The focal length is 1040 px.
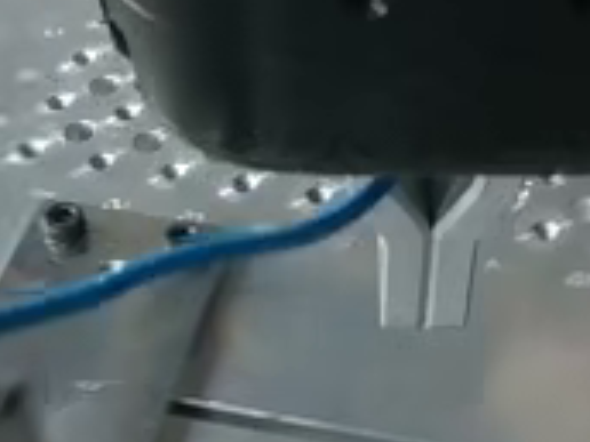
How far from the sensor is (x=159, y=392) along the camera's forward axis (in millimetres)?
235

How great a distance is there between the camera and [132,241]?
26.4cm

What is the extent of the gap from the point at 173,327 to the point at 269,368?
2.5cm

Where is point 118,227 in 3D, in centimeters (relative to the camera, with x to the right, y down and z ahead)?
(-4.5, 0.2, 26.7)

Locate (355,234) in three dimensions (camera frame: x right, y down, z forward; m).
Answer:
(0.015, 0.004, 0.267)

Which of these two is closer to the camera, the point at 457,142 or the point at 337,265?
the point at 457,142

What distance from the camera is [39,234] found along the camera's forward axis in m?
0.266

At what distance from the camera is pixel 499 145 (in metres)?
0.090

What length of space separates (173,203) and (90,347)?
1.99 inches

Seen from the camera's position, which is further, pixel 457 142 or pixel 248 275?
pixel 248 275

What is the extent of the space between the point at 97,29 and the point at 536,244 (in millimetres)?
153

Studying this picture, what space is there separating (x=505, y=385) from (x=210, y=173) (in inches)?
3.92

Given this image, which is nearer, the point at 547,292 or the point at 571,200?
the point at 547,292

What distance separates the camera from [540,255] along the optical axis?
262 mm

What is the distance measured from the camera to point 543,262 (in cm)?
26.0

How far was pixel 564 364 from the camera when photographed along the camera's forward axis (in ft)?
0.786

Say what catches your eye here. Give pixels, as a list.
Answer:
- blue cable [121,286]

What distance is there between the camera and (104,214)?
270 mm
